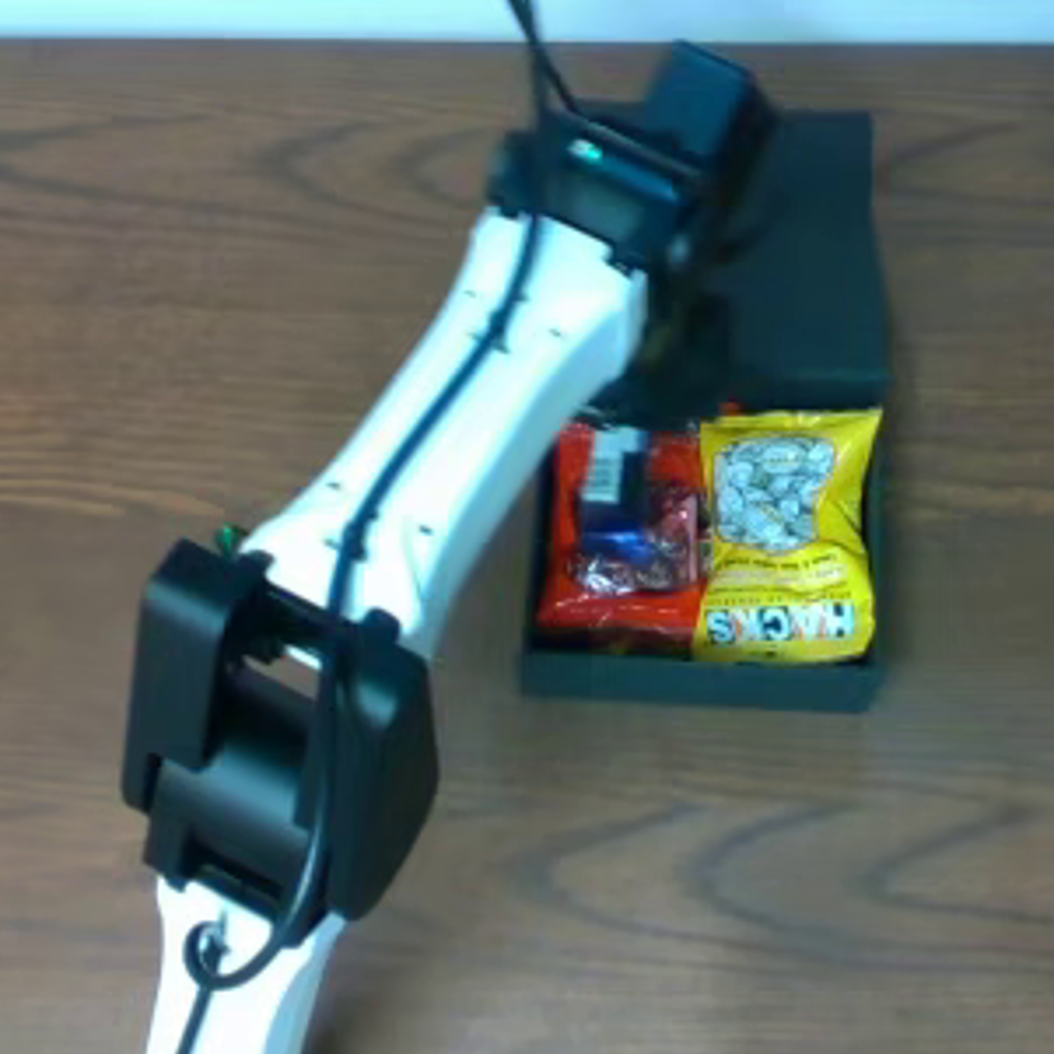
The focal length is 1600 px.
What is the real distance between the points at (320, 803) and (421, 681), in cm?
5.6
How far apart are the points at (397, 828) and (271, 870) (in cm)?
4.4
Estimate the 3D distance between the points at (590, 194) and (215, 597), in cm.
21.0
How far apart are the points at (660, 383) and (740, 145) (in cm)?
12.7
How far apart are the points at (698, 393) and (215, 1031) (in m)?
0.368
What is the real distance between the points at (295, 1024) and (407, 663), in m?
0.217
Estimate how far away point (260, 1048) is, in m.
0.606
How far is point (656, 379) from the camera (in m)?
0.759
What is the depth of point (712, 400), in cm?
77.7
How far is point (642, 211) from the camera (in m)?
0.593
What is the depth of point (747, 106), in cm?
68.6
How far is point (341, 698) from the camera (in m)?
0.490
